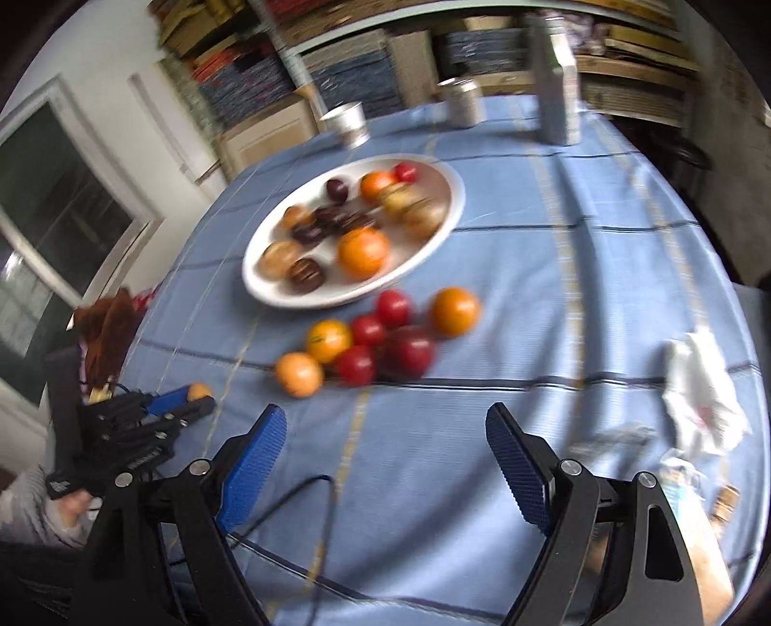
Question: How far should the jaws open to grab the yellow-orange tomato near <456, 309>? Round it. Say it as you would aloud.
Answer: Three centimetres.

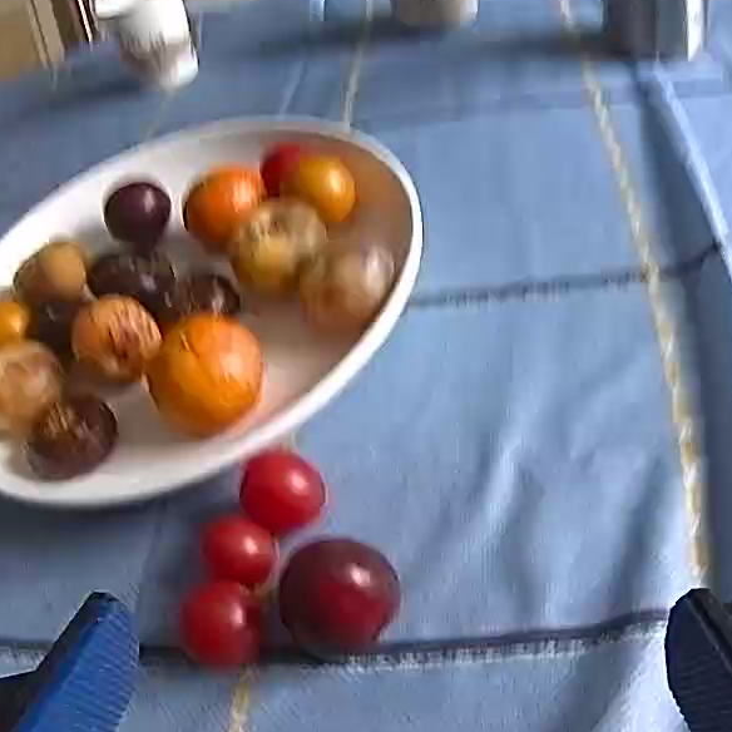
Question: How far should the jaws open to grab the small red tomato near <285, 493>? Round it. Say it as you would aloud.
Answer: Three centimetres.

